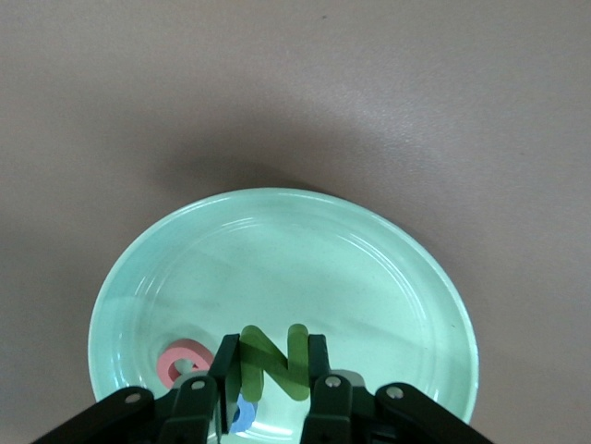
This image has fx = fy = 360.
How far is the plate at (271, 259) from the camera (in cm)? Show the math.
Physical size ≈ 17.4 cm
Edge pixels: (102, 288), (466, 310)
Size in pixels = √((466 − 102)² + (310 − 288)²) = 365 px
Depth = focal length × physical size ÷ size in pixels = 360 × 17.4 ÷ 365 = 17.2 cm
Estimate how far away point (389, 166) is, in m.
0.176
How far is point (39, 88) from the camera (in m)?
0.178
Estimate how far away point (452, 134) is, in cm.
17.0
